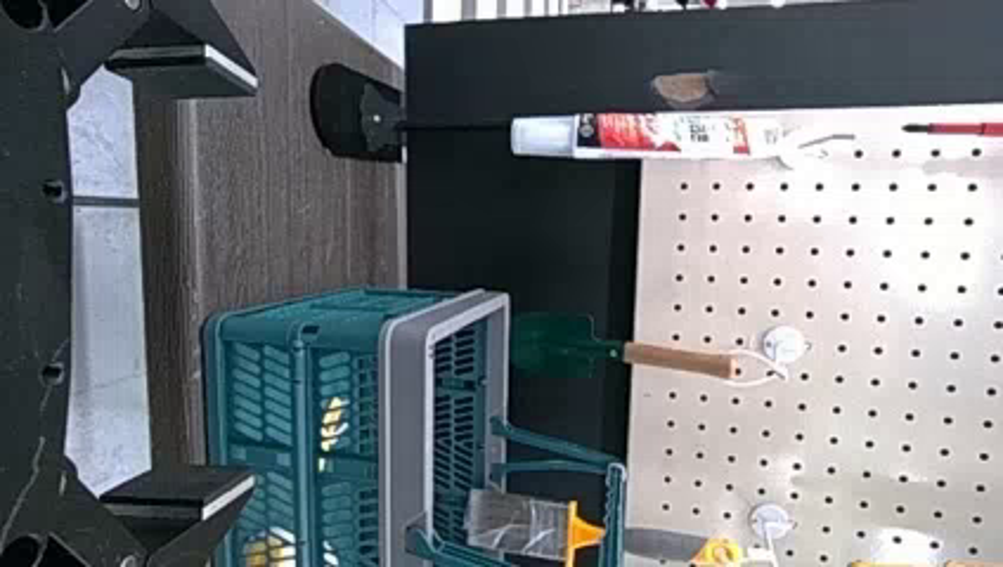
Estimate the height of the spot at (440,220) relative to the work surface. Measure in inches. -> 2.0in.
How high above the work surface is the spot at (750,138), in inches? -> 13.7in.
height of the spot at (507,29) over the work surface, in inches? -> 4.9in.
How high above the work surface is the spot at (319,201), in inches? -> 0.0in.
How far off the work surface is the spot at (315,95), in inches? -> 0.0in.
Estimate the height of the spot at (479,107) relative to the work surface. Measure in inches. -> 3.7in.
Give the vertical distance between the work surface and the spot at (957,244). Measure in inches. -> 21.1in.
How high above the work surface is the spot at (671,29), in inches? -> 11.6in.
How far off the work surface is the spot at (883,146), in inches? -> 18.6in.
